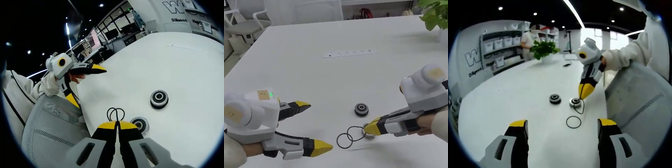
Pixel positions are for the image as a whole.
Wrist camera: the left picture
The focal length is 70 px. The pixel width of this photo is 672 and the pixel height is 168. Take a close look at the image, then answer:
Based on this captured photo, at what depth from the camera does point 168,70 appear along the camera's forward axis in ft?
0.654

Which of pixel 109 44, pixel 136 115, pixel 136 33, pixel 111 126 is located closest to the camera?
pixel 111 126

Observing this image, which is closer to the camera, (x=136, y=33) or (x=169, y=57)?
(x=169, y=57)

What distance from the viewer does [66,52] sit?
4425 millimetres

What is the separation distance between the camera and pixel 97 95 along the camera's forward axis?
0.298 m

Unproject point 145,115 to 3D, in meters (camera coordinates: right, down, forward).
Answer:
(0.067, 0.066, 0.148)

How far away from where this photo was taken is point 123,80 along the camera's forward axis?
0.282m

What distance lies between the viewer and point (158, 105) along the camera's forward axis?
0.132 metres

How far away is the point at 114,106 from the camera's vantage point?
8.39 inches

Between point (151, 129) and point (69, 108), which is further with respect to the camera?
point (69, 108)

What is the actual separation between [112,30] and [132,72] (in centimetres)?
273.5

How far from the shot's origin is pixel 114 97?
0.242 meters

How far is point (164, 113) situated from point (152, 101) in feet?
0.135

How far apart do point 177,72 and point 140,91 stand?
0.141m

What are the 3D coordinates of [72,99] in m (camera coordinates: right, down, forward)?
(-0.109, 0.034, 0.163)

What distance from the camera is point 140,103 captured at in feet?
0.575

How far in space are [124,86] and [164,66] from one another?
0.169 metres
